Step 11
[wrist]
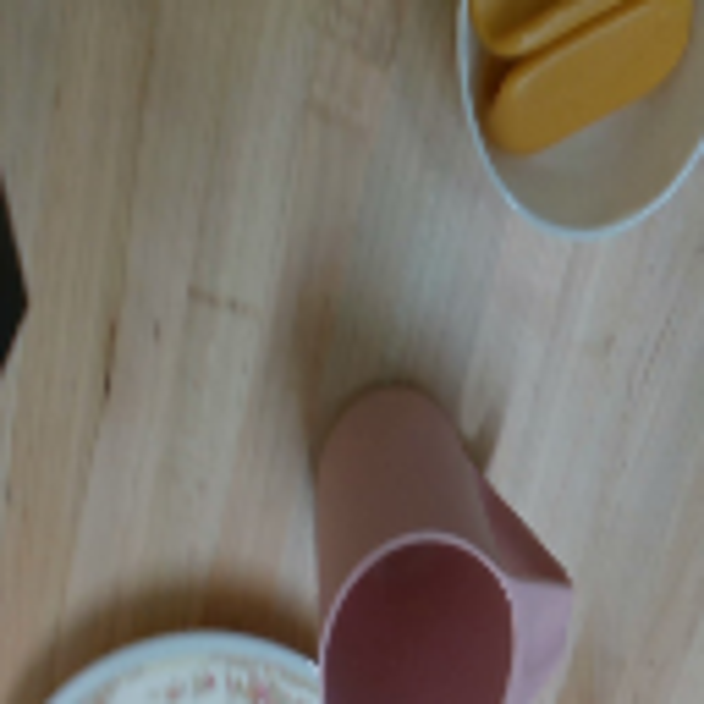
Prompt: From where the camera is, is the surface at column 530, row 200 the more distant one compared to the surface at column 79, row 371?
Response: no

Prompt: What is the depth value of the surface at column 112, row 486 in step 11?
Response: 33.6 cm

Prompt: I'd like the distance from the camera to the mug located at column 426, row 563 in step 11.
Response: 32.3 cm

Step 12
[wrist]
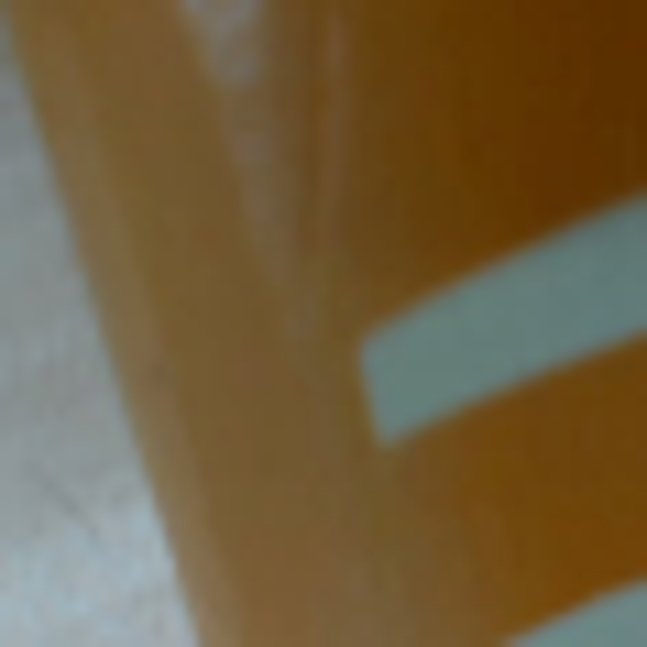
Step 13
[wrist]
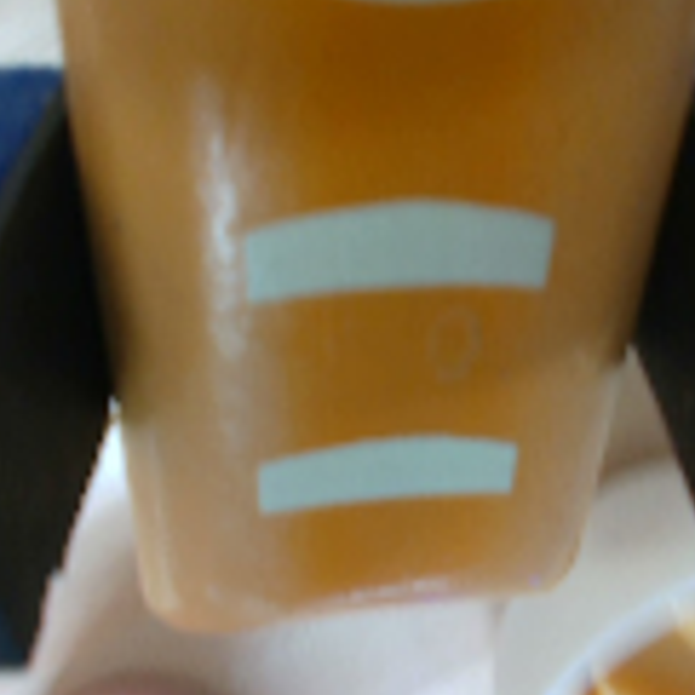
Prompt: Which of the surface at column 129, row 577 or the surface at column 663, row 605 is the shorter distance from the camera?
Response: the surface at column 663, row 605

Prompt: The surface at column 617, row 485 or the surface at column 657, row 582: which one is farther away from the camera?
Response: the surface at column 617, row 485

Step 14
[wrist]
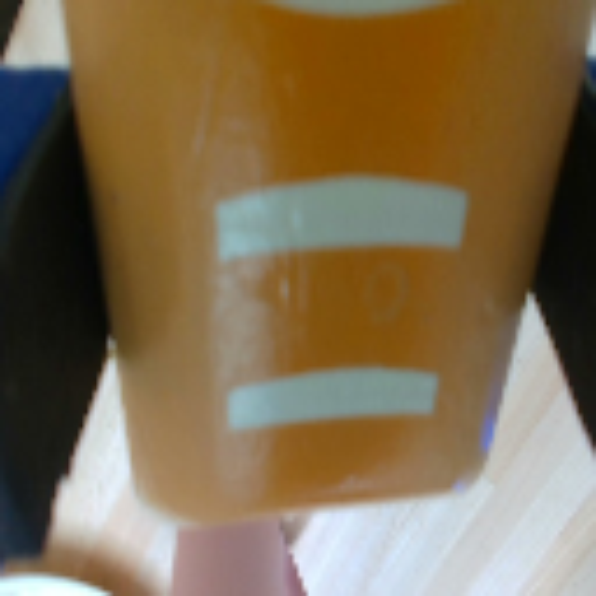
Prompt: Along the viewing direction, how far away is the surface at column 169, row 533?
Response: 43.6 cm

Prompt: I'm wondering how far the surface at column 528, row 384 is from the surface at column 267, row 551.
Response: 20.5 cm

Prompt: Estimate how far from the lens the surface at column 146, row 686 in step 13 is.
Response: 21.4 cm

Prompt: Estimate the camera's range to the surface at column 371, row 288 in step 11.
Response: 32.0 cm

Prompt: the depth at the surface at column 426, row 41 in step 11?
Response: 29.3 cm

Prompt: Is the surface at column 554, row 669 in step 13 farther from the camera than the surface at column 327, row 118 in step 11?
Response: no

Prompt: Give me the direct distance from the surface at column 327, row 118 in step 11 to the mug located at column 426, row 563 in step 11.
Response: 16.1 cm

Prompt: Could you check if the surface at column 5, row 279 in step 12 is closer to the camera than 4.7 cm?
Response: no

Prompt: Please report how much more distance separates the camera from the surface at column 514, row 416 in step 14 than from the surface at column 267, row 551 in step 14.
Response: 5.8 cm

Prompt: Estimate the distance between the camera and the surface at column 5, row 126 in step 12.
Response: 7.9 cm

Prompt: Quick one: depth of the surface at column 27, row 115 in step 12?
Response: 7.9 cm

